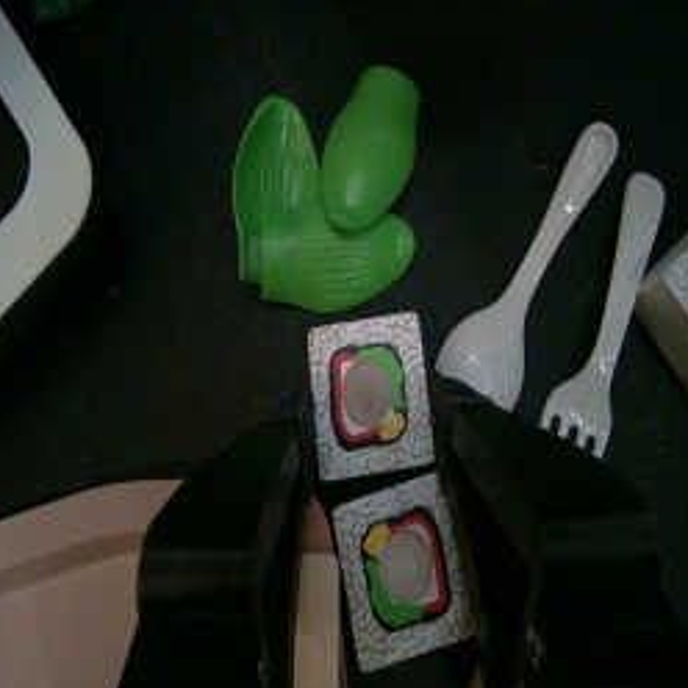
Camera distance of the point at (x=98, y=406) in cm?
17.0
Depth to the point at (x=287, y=151), please. [cm]
16.6
Need the farther of the point at (x=117, y=131) and the point at (x=575, y=406) from the camera.
point at (x=117, y=131)
distance from camera to the point at (x=123, y=303) in cm?
17.6
Depth to the point at (x=106, y=425), please. [cm]
16.8
